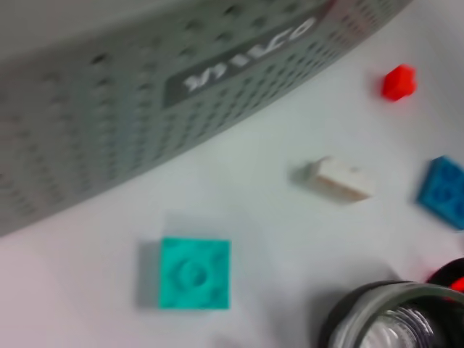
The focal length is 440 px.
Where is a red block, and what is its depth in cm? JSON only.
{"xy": [400, 85], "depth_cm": 25.3}
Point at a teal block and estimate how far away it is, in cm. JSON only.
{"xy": [193, 275], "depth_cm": 20.1}
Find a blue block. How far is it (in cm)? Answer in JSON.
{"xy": [442, 192], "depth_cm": 24.6}
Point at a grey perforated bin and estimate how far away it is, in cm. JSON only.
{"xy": [97, 110], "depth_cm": 10.5}
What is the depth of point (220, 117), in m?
0.179
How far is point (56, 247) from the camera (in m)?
0.198
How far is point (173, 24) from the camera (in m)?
0.085
